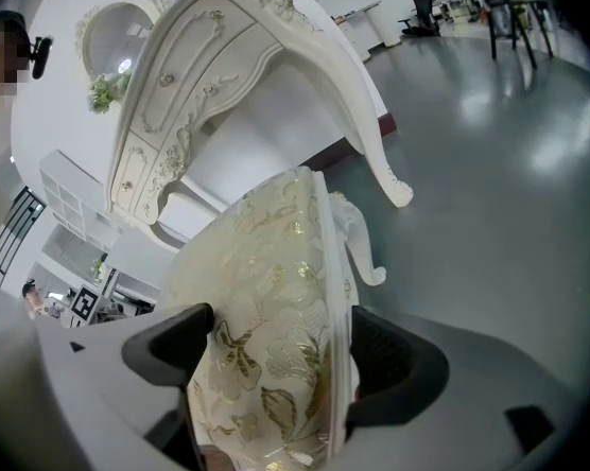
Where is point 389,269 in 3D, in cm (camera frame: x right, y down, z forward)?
(26.7, 9.8, 41.9)

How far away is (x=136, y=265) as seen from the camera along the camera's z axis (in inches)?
32.64

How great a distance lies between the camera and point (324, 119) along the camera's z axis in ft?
2.040

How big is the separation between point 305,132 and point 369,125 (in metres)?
0.463

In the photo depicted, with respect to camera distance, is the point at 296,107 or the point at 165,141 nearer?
the point at 165,141

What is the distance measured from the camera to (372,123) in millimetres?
294

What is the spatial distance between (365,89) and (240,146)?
2.192ft

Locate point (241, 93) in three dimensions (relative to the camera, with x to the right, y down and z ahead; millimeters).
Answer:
(-96, -270, 230)

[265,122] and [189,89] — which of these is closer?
[189,89]

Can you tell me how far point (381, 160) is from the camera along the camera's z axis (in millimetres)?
375

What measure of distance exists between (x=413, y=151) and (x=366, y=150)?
0.321 metres

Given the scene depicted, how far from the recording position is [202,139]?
49.7 cm

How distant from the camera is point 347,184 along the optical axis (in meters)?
0.678

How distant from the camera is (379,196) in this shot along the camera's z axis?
1.784ft

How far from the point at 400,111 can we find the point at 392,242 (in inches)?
24.75

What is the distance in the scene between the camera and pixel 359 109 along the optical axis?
0.879ft

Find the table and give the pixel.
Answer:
[240, 49]

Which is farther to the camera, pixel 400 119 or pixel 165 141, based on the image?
pixel 400 119
